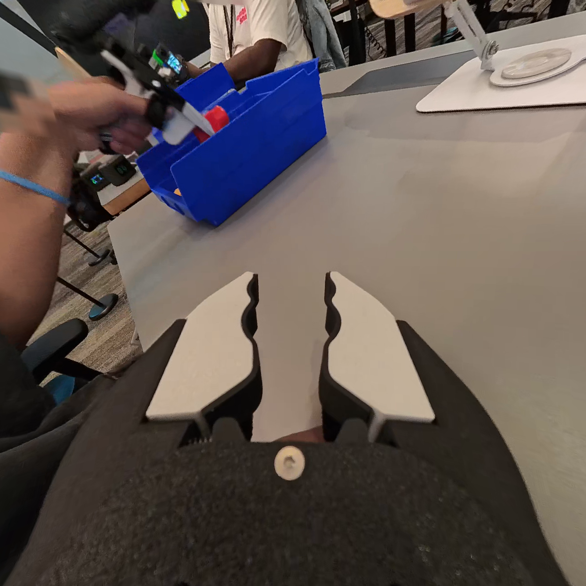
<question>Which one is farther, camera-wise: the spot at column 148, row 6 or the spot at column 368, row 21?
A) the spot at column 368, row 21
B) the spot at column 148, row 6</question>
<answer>A</answer>
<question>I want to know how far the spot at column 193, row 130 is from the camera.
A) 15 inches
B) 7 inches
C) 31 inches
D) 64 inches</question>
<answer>A</answer>
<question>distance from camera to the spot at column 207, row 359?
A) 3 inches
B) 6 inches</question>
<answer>A</answer>
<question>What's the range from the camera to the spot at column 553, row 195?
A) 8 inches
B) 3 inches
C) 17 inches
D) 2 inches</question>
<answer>A</answer>
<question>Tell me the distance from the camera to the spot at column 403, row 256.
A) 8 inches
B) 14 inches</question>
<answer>A</answer>
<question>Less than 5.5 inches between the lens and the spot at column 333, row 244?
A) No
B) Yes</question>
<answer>A</answer>
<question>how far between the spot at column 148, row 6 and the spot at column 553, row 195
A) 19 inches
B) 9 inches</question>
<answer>A</answer>
